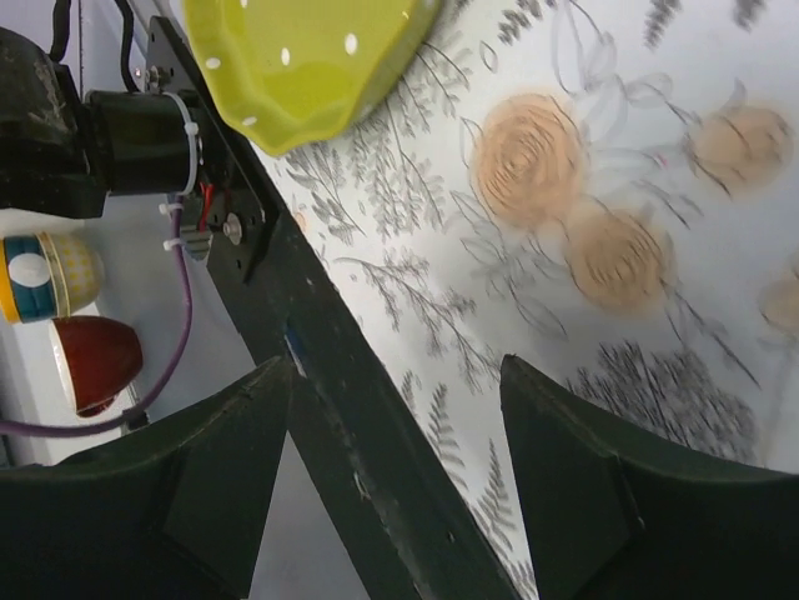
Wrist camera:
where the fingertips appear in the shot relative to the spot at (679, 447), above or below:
above
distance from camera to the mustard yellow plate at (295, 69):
8.5 in
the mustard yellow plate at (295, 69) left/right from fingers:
left 1.8 in
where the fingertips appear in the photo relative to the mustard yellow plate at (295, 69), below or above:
below
